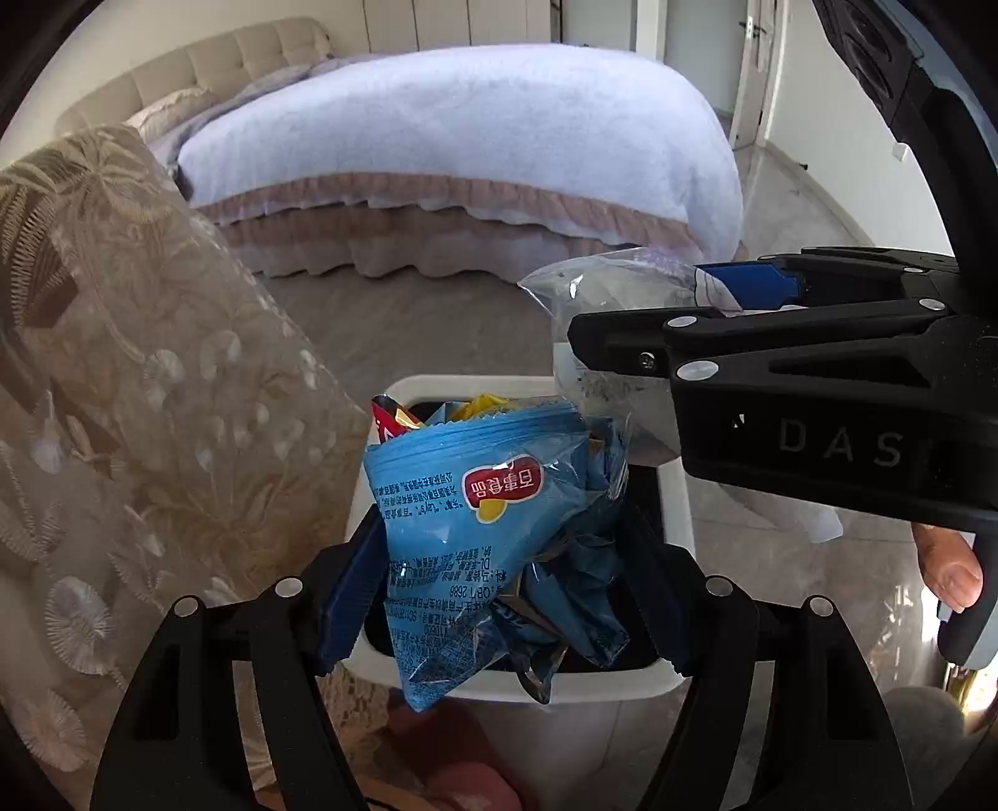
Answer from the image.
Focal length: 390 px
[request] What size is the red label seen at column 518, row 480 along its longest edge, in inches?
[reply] About 0.8 inches
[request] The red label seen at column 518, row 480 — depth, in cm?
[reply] About 9.2 centimetres
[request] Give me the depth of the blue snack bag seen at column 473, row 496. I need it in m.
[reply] About 0.092 metres
